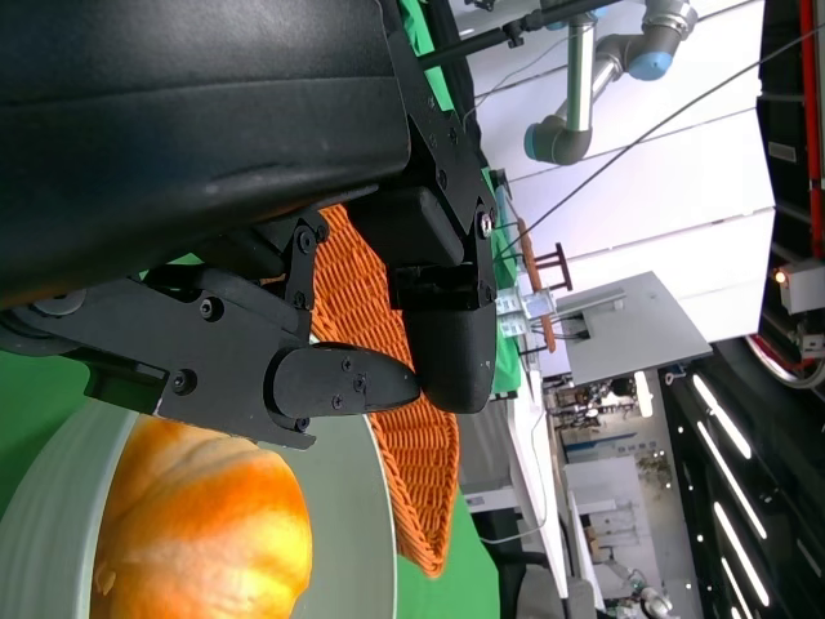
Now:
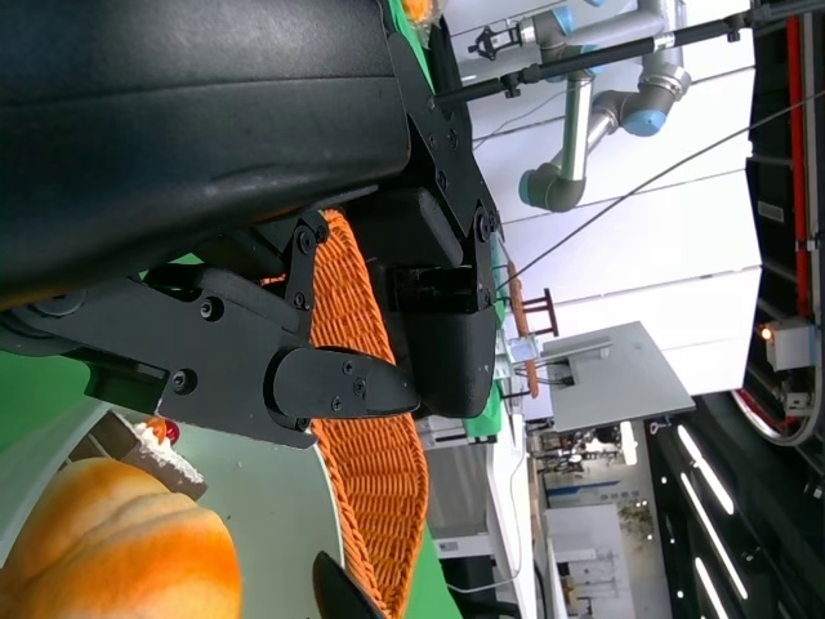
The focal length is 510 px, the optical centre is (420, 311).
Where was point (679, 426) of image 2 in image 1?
[694, 375]
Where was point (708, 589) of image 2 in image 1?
[727, 532]
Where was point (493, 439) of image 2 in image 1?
[513, 394]
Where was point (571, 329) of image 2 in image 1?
[584, 283]
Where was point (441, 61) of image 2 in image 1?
[438, 15]
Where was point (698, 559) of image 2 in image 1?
[716, 503]
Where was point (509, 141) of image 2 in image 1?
[512, 95]
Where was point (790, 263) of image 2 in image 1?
[804, 204]
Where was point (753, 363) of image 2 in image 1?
[767, 307]
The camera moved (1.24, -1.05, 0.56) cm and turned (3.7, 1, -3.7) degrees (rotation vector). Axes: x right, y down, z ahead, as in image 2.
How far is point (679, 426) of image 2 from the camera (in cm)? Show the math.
Same point in image 1: (694, 375)
Lens distortion: small
Corrected for the turn = (694, 375) rotated by (-3.7, -1, 3.7) degrees = (680, 425)
Shift in x = 680 − 679 = 1 px, too small to triangulate
Depth by eye ≈ 514.1 cm
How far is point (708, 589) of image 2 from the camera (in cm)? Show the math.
Same point in image 1: (727, 532)
Lens distortion: small
Corrected for the turn = (727, 532) rotated by (-3.7, -1, 3.7) degrees = (708, 590)
Shift in y = 590 − 589 = 1 px, too small to triangulate
Depth by eye ≈ 507.4 cm
